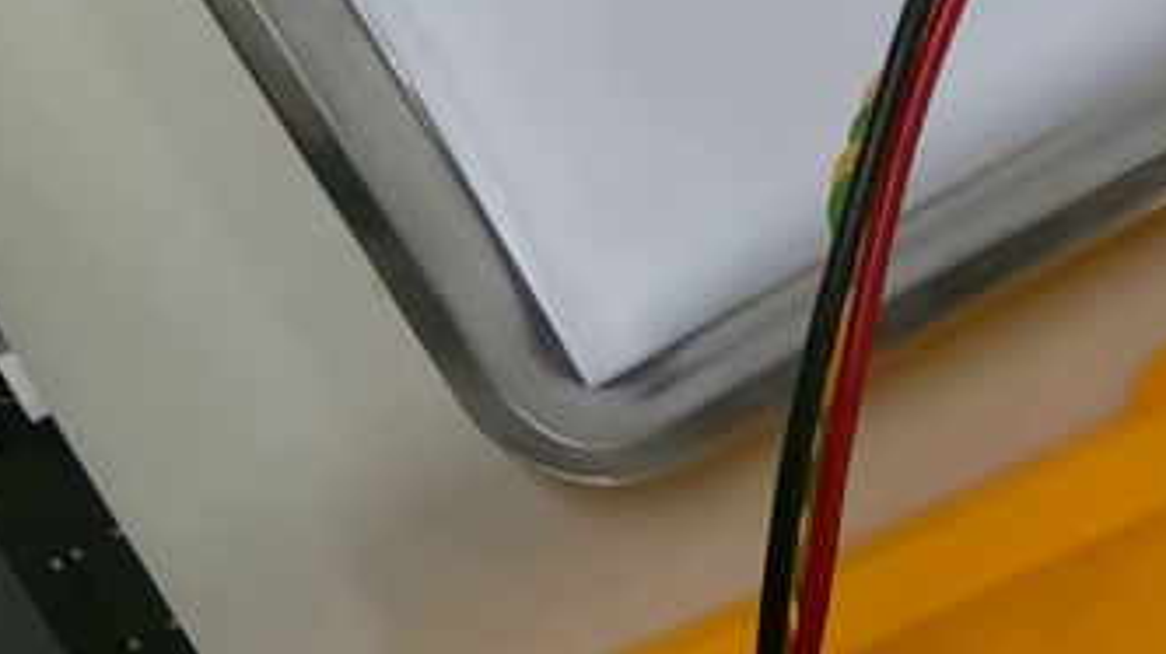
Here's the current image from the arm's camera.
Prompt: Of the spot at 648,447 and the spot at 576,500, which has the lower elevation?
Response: The spot at 576,500.

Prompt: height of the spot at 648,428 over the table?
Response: Approximately 2.6 cm.

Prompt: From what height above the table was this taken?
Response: Approximately 33.3 cm.

